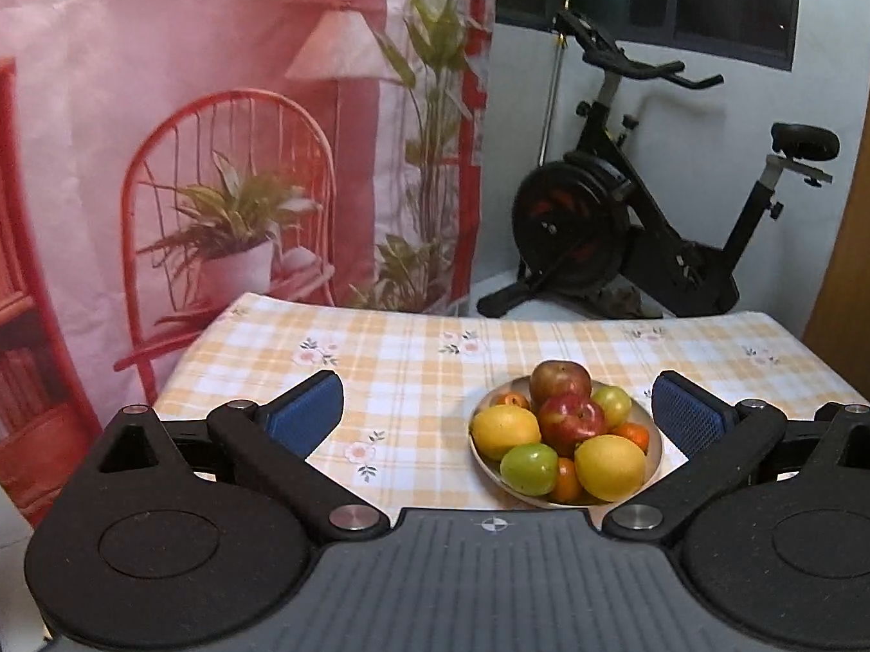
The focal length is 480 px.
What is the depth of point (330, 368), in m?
0.55
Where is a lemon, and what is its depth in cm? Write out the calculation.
Pixel: (499, 428)
Opposite edges: (473, 443), (533, 414)
Span in pixels = √((533 - 473)² + (443 - 414)²) = 67 px
True span ≈ 6.1 cm
Depth = focal length · true span / span in pixels = 480 · 6.1 / 67 = 43.7 cm
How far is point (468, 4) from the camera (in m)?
0.99
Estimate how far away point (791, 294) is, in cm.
141.3
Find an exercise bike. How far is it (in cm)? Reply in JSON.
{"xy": [578, 236], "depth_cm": 159.8}
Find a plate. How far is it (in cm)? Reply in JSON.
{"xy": [521, 384], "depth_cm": 52.0}
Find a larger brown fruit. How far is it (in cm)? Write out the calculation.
Pixel: (553, 376)
Opposite edges: (530, 388), (588, 373)
Span in pixels = √((588 - 530)² + (388 - 373)²) = 60 px
True span ≈ 6.4 cm
Depth = focal length · true span / span in pixels = 480 · 6.4 / 60 = 51.2 cm
